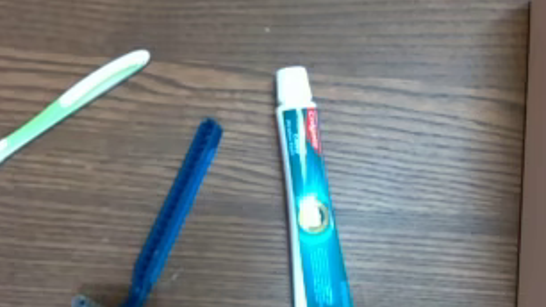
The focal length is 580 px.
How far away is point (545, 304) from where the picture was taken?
26.1 cm

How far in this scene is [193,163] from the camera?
0.301 meters

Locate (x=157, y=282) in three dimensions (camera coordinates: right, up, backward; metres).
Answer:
(-0.055, -0.064, -0.298)

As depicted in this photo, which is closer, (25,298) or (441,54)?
(25,298)

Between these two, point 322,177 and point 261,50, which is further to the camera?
point 261,50

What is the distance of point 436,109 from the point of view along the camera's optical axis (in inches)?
12.31

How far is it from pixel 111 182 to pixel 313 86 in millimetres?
115

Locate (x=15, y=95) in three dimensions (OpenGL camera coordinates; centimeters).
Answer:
(-12.9, 3.0, -31.5)

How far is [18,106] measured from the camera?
0.314 m

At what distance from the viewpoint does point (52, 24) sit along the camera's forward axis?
32.1cm

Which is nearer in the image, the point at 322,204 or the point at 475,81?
the point at 322,204

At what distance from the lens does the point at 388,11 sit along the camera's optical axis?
323 millimetres

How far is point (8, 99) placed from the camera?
12.39 inches

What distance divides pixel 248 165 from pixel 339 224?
5.6 centimetres

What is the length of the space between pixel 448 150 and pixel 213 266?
0.455ft

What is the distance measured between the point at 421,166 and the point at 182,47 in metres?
0.143

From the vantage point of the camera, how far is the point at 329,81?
31.6cm

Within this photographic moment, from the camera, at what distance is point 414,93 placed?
314 mm

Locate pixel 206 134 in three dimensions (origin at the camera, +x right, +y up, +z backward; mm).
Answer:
(-32, 10, -302)

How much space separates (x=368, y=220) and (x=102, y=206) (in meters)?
0.134

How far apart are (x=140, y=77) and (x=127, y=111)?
1.9 centimetres
